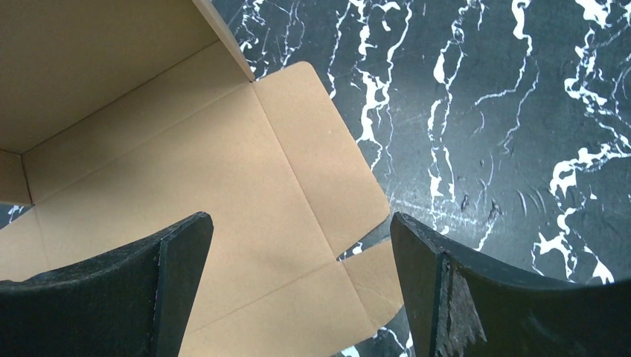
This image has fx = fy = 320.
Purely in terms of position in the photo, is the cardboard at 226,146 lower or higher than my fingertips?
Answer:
The cardboard at 226,146 is higher in the photo.
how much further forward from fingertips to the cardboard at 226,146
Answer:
0.132 meters forward.
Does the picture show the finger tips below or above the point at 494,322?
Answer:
In the picture, the finger tips are above the point at 494,322.
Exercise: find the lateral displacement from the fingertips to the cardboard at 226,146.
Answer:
Estimate: 0.072 meters left.
